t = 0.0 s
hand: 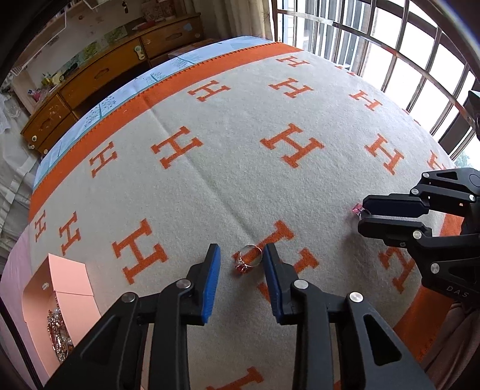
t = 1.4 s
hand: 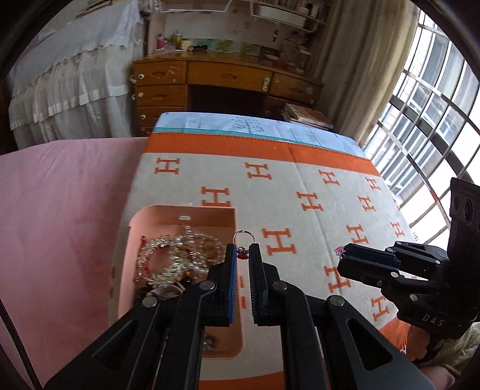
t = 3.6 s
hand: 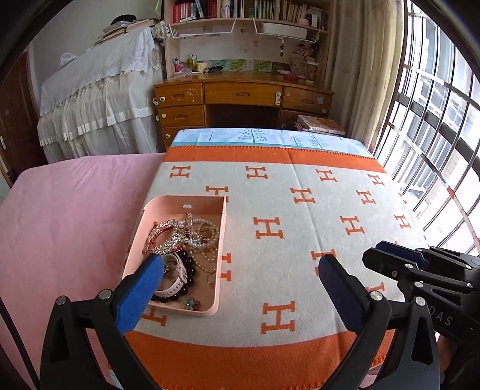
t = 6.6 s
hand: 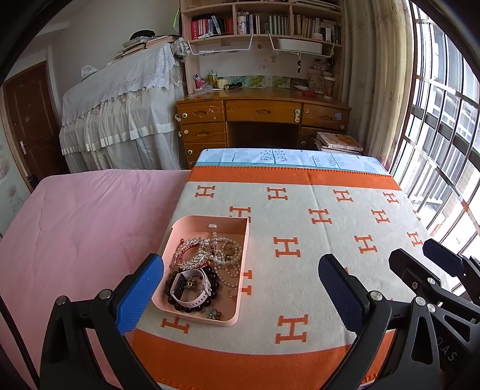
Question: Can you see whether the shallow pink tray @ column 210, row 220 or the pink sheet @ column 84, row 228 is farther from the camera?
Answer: the pink sheet

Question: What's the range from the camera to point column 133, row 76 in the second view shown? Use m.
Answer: 0.782 m

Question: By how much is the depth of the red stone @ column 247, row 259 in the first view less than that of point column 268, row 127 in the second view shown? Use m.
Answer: 0.351 m

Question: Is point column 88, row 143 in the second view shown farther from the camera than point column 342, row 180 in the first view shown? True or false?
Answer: true

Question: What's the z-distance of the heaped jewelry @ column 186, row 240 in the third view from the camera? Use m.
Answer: 0.262 m

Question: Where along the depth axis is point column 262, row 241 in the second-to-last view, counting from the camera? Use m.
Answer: 0.295 m

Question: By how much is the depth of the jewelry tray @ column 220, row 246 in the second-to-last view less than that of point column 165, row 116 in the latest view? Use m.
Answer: 0.915 m

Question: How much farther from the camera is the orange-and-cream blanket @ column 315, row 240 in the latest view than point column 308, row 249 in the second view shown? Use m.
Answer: 0.061 m

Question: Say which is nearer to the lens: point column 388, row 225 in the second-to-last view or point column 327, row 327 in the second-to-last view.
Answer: point column 327, row 327 in the second-to-last view

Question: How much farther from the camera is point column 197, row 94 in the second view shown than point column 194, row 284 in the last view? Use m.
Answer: 0.794 m

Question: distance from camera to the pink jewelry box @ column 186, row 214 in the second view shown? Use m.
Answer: 0.237 m

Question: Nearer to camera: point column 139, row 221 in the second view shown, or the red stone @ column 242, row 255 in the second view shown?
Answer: the red stone @ column 242, row 255 in the second view shown

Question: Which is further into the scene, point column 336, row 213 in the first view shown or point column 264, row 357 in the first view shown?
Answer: point column 336, row 213 in the first view shown

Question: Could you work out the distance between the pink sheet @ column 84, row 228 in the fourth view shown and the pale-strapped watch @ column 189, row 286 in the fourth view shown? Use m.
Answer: 0.602 m

